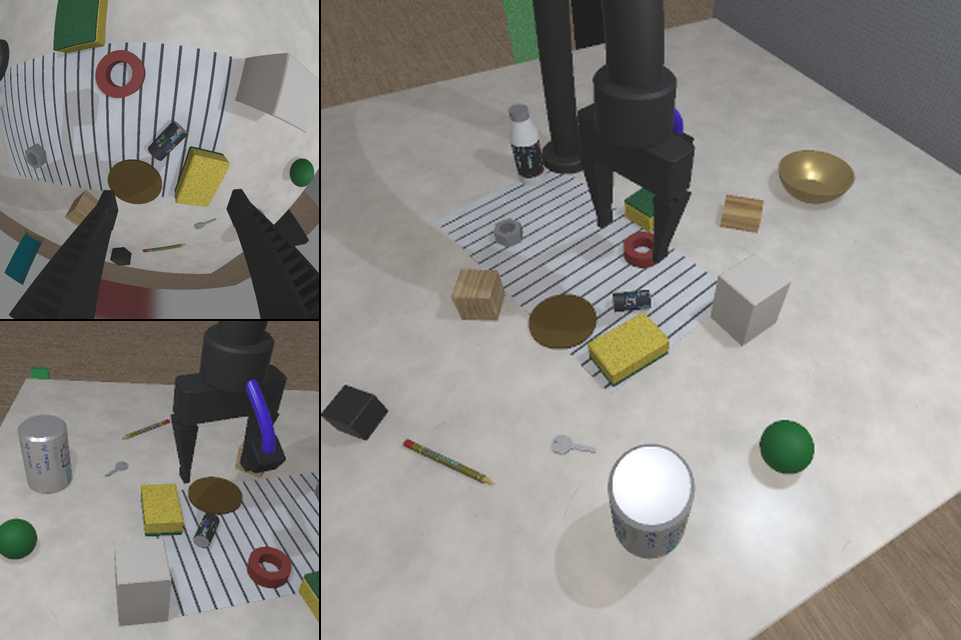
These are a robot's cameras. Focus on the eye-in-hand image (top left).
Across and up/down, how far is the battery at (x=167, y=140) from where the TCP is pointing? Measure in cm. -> left by 0.2 cm, then up by 0.8 cm
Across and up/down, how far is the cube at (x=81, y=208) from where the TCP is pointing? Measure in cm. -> left by 14.3 cm, then down by 10.6 cm
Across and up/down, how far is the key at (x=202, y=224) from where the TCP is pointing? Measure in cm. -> right by 8.2 cm, then down by 19.1 cm
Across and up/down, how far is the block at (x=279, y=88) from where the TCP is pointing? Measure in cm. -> right by 9.6 cm, then up by 8.4 cm
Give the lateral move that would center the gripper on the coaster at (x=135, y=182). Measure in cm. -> left by 5.0 cm
